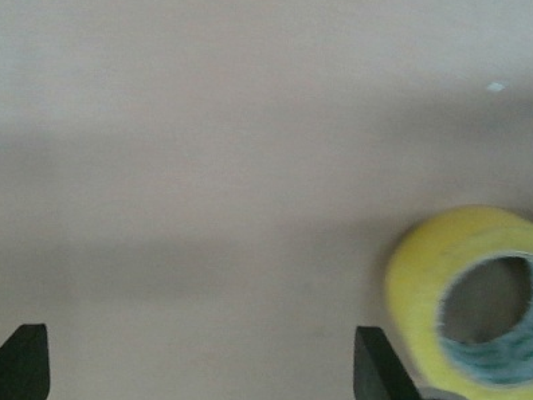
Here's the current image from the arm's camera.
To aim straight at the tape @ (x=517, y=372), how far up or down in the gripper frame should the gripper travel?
68mm down
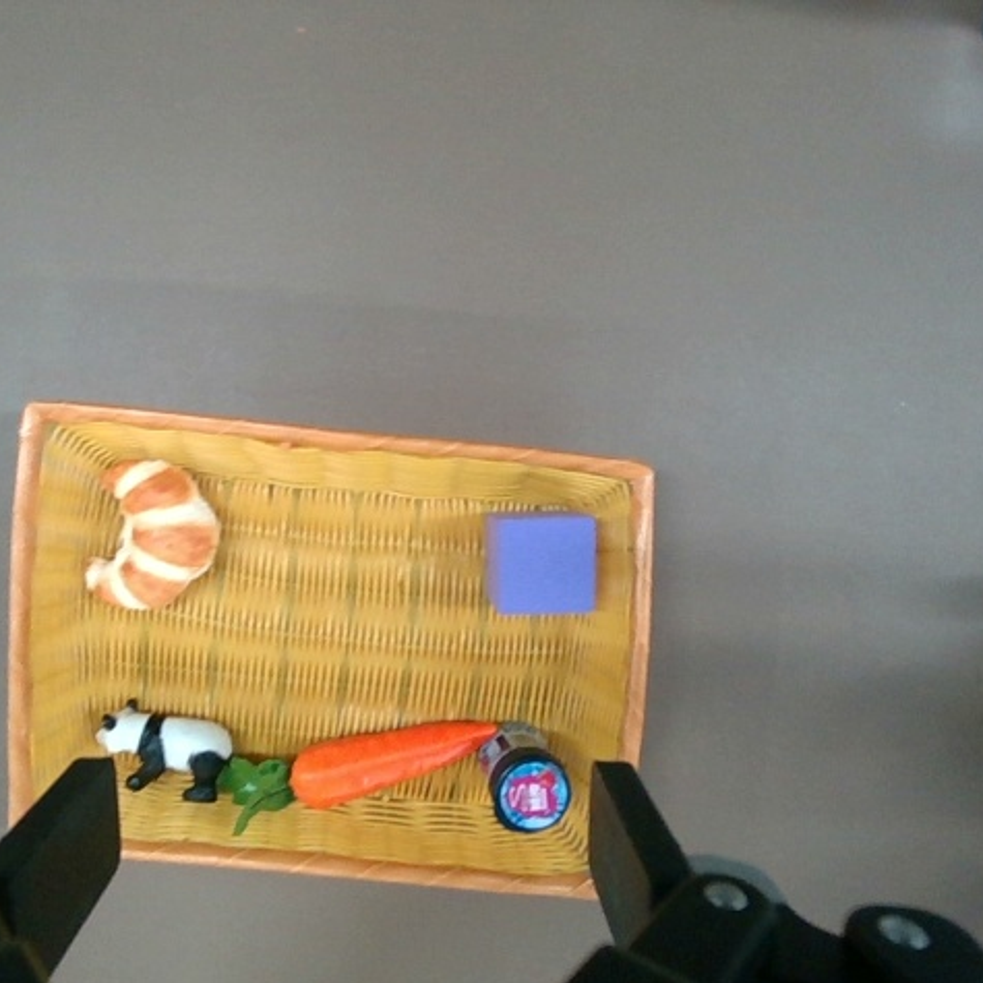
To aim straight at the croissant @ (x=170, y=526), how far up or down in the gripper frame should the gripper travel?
19mm up
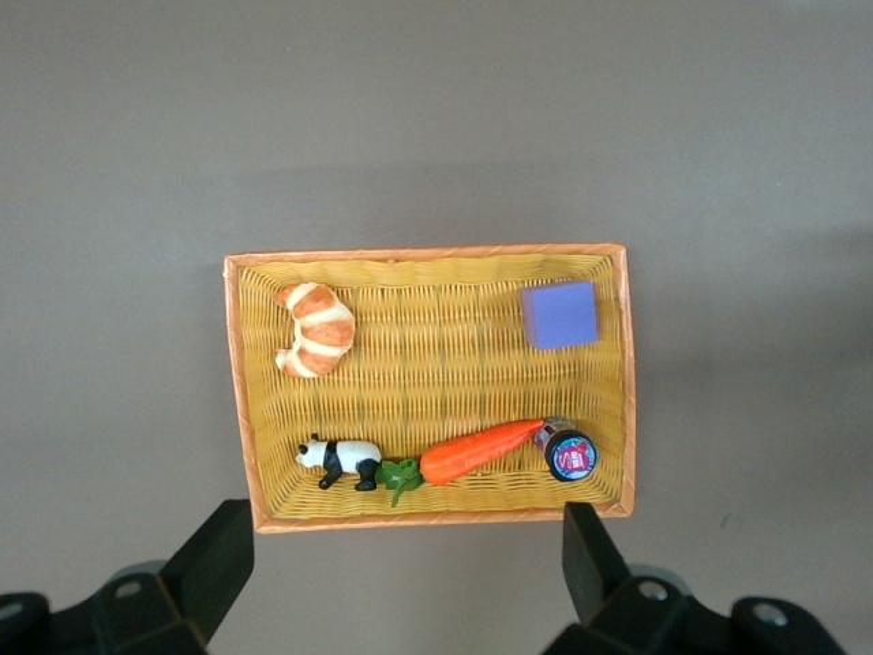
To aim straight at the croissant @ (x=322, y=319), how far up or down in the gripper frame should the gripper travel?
43mm up
